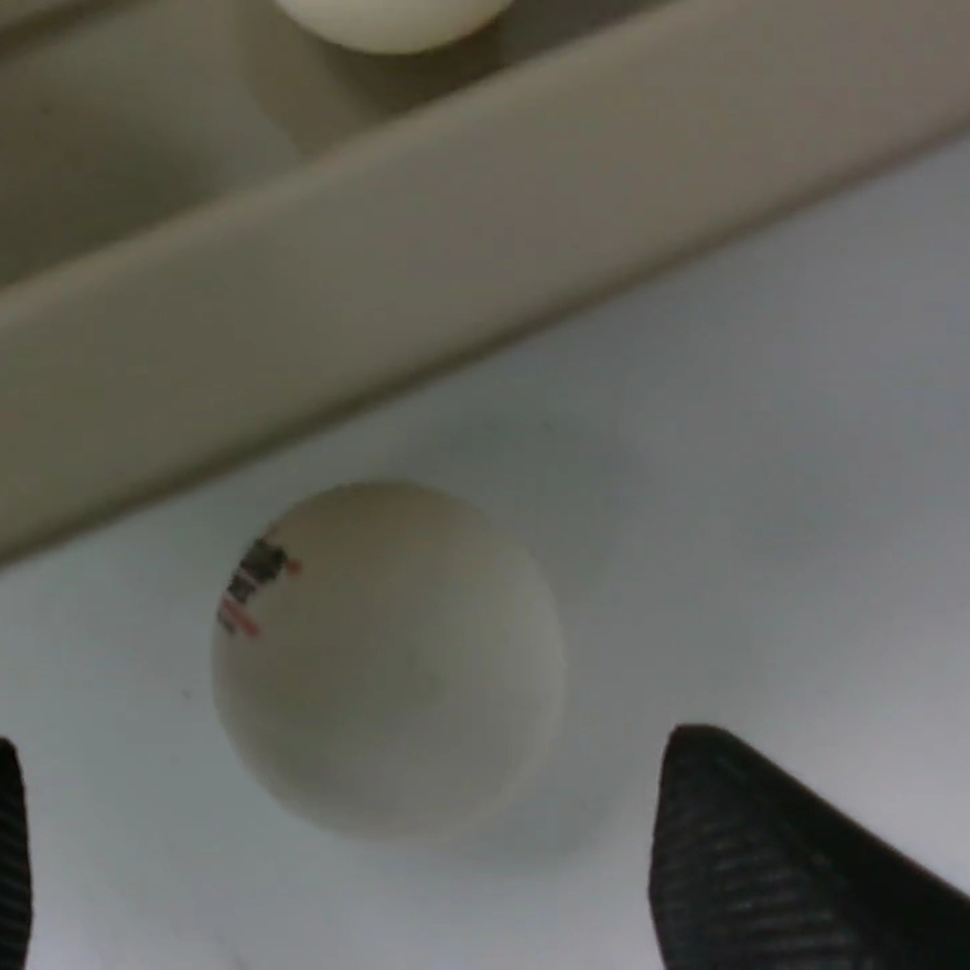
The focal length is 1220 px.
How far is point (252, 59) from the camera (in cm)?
15.8
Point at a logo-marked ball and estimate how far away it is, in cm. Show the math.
Location: (387, 659)
Opposite edges: (388, 481), (388, 839)
Span in the image = 839 - 481 = 358 px
Physical span ≈ 3.8 cm
Distance = focal length * physical span / span in the image = 1220 * 3.8 / 358 = 12.9 cm
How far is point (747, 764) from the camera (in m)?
0.11
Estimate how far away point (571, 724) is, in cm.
16.0
